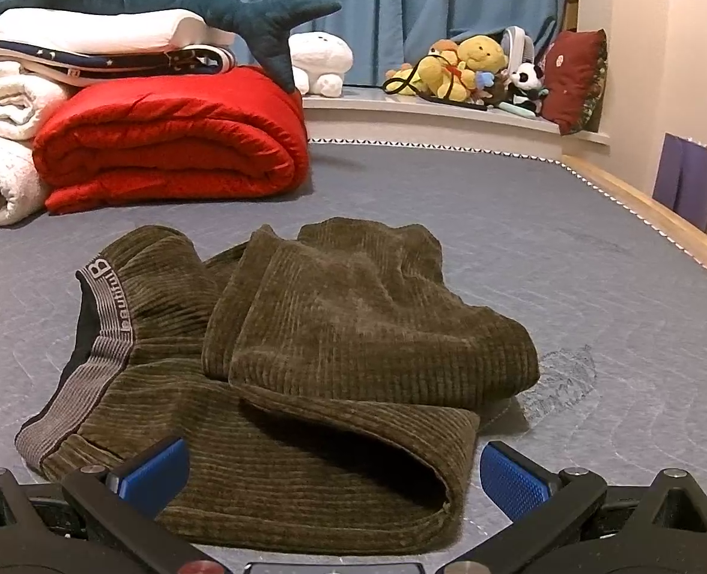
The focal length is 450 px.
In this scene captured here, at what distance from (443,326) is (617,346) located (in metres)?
0.279

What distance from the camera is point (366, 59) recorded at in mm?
1814

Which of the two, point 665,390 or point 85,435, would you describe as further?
point 665,390

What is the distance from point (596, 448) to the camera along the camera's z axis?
34.8cm

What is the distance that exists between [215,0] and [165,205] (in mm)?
507

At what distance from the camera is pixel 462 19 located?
176.7 cm

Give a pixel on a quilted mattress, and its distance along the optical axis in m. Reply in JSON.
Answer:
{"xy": [609, 269], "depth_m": 0.690}

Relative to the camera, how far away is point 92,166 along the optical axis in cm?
81.4

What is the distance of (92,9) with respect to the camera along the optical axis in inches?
32.30

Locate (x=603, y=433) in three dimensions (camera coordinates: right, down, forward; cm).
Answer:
(24.0, 13.1, 36.5)

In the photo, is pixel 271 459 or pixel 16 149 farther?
pixel 16 149

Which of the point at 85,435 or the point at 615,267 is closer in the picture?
the point at 85,435

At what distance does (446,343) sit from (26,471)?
0.375 meters

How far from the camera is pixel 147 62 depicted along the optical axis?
32.33 inches

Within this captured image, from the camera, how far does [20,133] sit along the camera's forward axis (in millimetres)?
767

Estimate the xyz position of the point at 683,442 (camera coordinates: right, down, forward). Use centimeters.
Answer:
(33.9, 14.5, 34.8)

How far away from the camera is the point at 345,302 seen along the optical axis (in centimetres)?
43.1

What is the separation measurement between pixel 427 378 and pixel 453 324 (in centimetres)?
6.6
